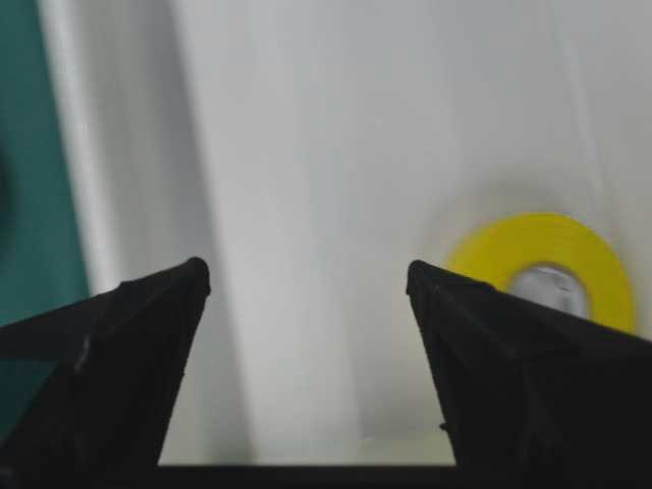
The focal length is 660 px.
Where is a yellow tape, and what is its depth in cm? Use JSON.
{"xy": [530, 245], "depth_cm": 25.1}
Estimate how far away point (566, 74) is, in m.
0.28
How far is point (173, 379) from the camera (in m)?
0.14
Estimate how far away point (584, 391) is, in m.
0.08
